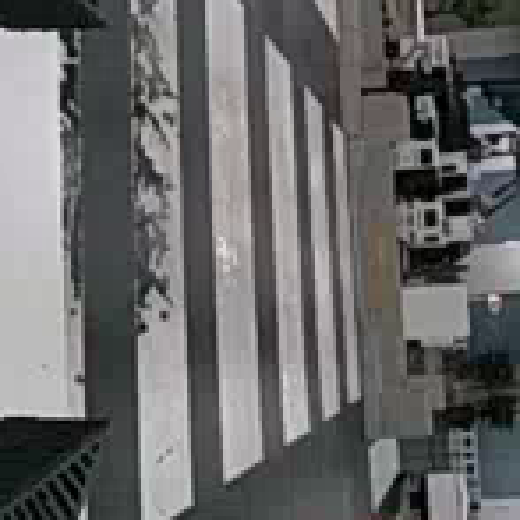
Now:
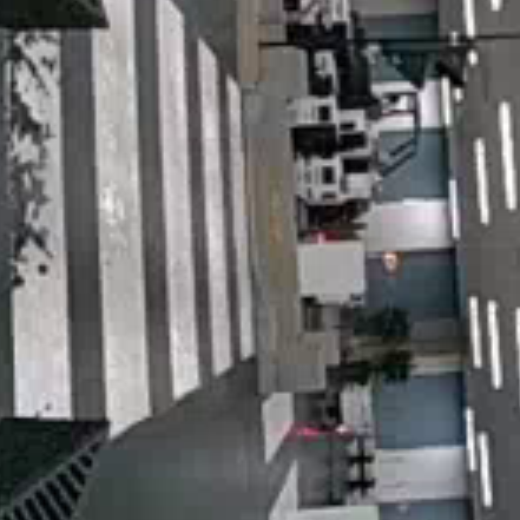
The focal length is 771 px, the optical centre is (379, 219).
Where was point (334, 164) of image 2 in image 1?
[436, 207]
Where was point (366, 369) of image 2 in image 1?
[470, 414]
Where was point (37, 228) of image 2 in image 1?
[159, 275]
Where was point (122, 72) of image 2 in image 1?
[235, 124]
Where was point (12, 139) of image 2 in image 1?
[137, 191]
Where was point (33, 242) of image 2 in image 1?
[155, 289]
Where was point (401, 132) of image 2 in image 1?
[502, 173]
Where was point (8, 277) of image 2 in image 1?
[134, 324]
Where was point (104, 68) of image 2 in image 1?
[218, 121]
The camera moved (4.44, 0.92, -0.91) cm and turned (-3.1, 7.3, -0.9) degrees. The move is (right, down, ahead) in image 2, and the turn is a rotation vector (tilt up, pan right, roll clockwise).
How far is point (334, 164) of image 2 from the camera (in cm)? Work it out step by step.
Same point in image 1: (436, 207)
Lens distortion: small
Corrected for the turn = (436, 207) rotated by (3.1, -7.3, 0.9) degrees = (338, 165)
Disparity in x = 338 - 334 = 4 px, too small to triangulate
Depth ≈ 942.9 cm
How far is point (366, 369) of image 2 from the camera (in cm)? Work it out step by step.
Same point in image 1: (470, 414)
Lens distortion: small
Corrected for the turn = (470, 414) rotated by (3.1, -7.3, 0.9) degrees = (368, 370)
Disparity in x = 368 - 366 = 2 px, too small to triangulate
Depth ≈ 1276.3 cm
